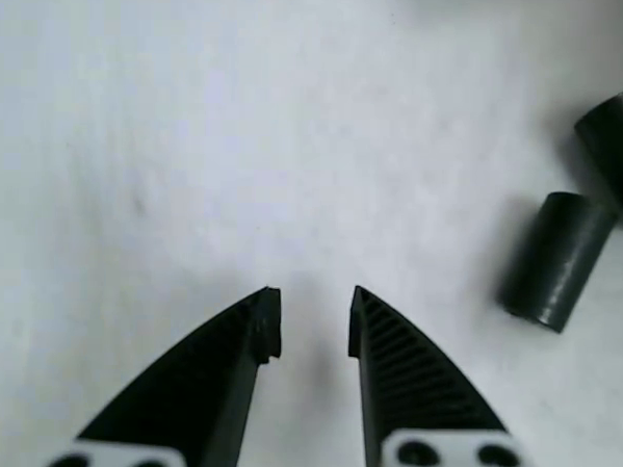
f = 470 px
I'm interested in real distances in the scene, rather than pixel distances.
The point at x=380, y=6 lies at a distance from the point at x=551, y=417 of about 135 mm.
The vector from the point at x=458, y=331 to the point at x=415, y=228 has a length of 32 mm.
From the viewpoint of this photo, the point at x=458, y=331 is 136 mm away.
